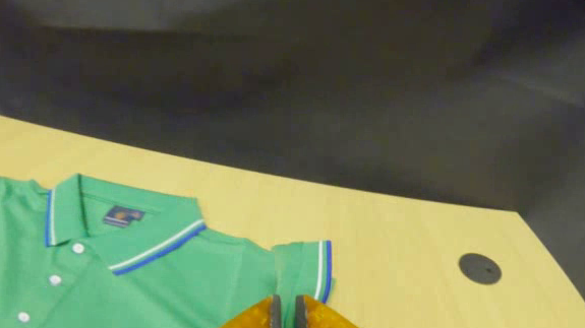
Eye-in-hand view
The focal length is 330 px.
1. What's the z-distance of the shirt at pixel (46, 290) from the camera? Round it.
around 17 centimeters
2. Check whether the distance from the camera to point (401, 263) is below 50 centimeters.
yes
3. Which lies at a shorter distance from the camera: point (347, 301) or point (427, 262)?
point (347, 301)
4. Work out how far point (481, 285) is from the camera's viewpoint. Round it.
around 27 centimeters
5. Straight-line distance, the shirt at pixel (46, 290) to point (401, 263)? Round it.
around 32 centimeters
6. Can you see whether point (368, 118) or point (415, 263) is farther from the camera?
point (368, 118)
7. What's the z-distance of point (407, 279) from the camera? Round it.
around 27 centimeters
